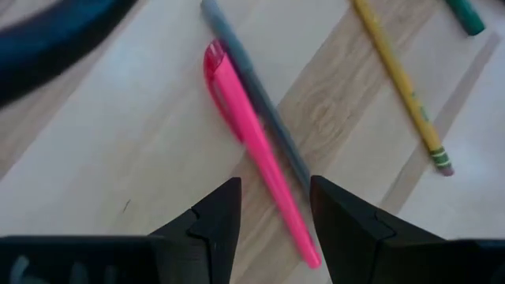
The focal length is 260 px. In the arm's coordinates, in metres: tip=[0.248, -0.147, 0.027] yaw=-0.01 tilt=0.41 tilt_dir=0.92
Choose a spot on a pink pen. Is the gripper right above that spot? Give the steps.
Pink pen: pixel (257, 150)
Where the gripper would land: (256, 177)
Offset right in the picture: about -0.001 m
Offset up in the picture: about 0.015 m
Picture right, in the arm's axes = (cos(yaw), sin(yaw)) = (cos(-0.01), sin(-0.01)) = (1.000, -0.010)
Picture up, in the arm's axes = (-sin(yaw), cos(yaw)) = (0.010, 1.000)
Move = offset right * picture right + offset up * picture up = -0.001 * (1.000, -0.010) + 0.015 * (0.010, 1.000) = (-0.001, 0.015) m
New position = tip + move = (0.248, -0.147) + (-0.001, 0.015) = (0.247, -0.132) m
Length of the move = sqrt((-0.001)^2 + 0.015^2) = 0.015 m
Lined up (within 0.02 m)? 0.015 < 0.02, so yes
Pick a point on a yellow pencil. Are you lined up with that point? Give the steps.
Yellow pencil: pixel (398, 80)
Where the gripper would land: (256, 177)
Offset right in the picture: about 0.089 m
Offset up in the picture: about 0.057 m
Picture right, in the arm's axes = (cos(yaw), sin(yaw)) = (cos(-0.01), sin(-0.01)) = (1.000, -0.010)
Picture up, in the arm's axes = (-sin(yaw), cos(yaw)) = (0.010, 1.000)
Move = offset right * picture right + offset up * picture up = 0.089 * (1.000, -0.010) + 0.057 * (0.010, 1.000) = (0.090, 0.056) m
New position = tip + move = (0.248, -0.147) + (0.090, 0.056) = (0.338, -0.091) m
Length of the move = sqrt(0.090^2 + 0.056^2) = 0.106 m
Lined up (within 0.02 m)? 0.106 >= 0.02, so no
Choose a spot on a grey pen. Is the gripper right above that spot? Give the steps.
Grey pen: pixel (257, 99)
Where the gripper would land: (256, 177)
Offset right in the picture: about 0.001 m
Offset up in the picture: about 0.043 m
Picture right, in the arm's axes = (cos(yaw), sin(yaw)) = (cos(-0.01), sin(-0.01)) = (1.000, -0.010)
Picture up, in the arm's axes = (-sin(yaw), cos(yaw)) = (0.010, 1.000)
Move = offset right * picture right + offset up * picture up = 0.001 * (1.000, -0.010) + 0.043 * (0.010, 1.000) = (0.001, 0.043) m
New position = tip + move = (0.248, -0.147) + (0.001, 0.043) = (0.249, -0.104) m
Length of the move = sqrt(0.001^2 + 0.043^2) = 0.043 m
Lined up (within 0.02 m)? 0.043 >= 0.02, so no
